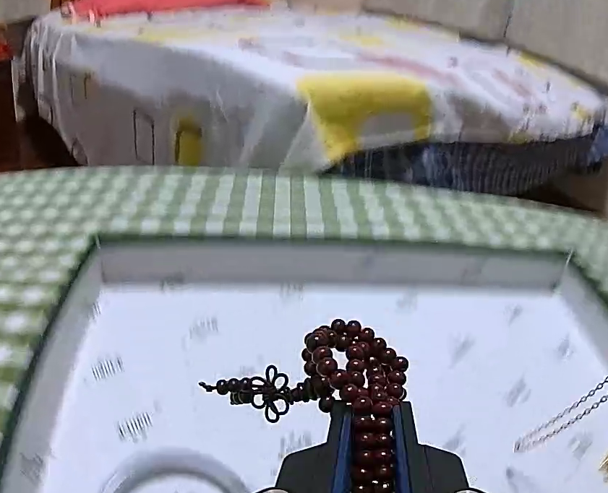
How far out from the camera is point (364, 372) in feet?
0.415

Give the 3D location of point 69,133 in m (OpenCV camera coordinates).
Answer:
(-0.744, -0.371, 1.240)

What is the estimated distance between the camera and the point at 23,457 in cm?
14.6

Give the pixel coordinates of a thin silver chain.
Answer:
[572,415]

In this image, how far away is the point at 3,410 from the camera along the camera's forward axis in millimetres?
184

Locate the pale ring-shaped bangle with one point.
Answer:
[168,491]

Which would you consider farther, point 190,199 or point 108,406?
point 190,199

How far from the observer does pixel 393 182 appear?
596 millimetres

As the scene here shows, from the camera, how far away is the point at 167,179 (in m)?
0.449

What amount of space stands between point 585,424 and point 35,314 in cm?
33.7

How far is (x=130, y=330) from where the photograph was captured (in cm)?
23.9

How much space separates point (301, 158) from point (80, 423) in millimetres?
355

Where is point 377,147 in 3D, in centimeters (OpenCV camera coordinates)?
(8.9, -12.7, 55.1)

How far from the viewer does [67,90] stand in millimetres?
1173

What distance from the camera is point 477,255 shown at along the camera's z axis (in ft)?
0.929

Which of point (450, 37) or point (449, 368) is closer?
point (449, 368)

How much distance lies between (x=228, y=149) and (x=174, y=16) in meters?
1.195

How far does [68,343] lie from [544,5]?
1811 mm

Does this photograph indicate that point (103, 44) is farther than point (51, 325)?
Yes
